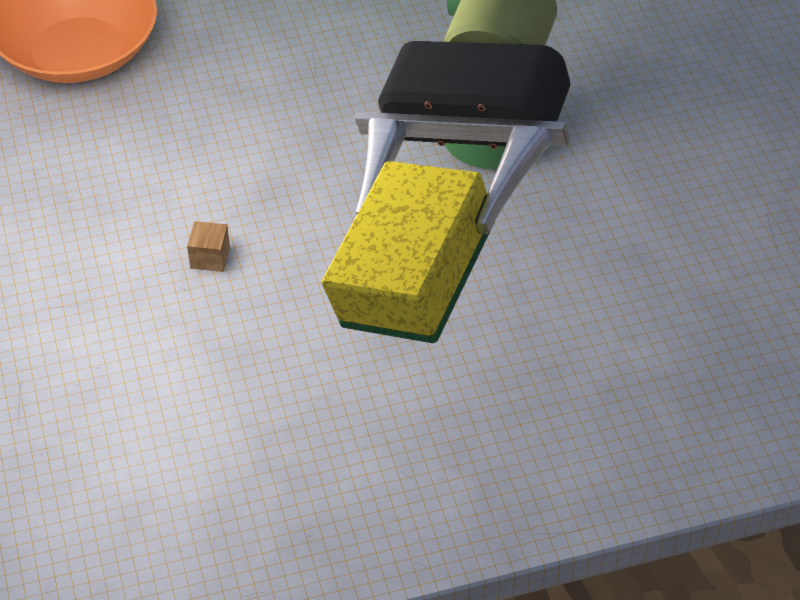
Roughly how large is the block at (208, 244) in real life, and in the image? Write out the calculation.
True size ≈ 3.4 cm
Edge pixels: (206, 269), (210, 223)
Size in the image = √((210 − 206)² + (269 − 223)²) = 46 px
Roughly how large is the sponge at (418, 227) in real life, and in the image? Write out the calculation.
True size ≈ 10.3 cm
Edge pixels: (369, 331), (447, 169)
Size in the image = √((447 − 369)² + (331 − 169)²) = 180 px
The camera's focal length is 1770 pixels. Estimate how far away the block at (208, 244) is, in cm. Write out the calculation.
Distance = focal length × true size / size in the image = 1770 × 3.4 / 46 = 130.8 cm
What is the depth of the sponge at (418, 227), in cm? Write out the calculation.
Distance = focal length × true size / size in the image = 1770 × 10.3 / 180 = 101.3 cm
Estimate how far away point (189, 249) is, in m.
1.297
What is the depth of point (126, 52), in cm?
140.9
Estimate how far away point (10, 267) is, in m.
1.316
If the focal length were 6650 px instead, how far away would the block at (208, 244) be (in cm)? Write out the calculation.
Distance = focal length × true size / size in the image = 6650 × 3.4 / 46 = 491.5 cm
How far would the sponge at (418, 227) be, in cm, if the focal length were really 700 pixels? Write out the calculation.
Distance = focal length × true size / size in the image = 700 × 10.3 / 180 = 40.1 cm
